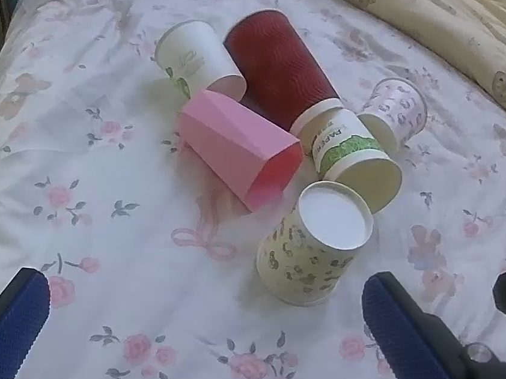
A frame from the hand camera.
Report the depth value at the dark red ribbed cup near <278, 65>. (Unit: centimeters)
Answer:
About 34 centimeters.
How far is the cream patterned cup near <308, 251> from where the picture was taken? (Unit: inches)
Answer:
About 9 inches.
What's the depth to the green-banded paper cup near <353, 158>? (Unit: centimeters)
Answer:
It's 27 centimeters away.
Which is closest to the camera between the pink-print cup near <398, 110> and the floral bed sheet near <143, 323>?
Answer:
Pretty sure it's the floral bed sheet.
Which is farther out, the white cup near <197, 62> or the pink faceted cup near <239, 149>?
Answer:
That's the white cup.
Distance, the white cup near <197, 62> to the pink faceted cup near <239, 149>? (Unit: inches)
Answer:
I get 4 inches.
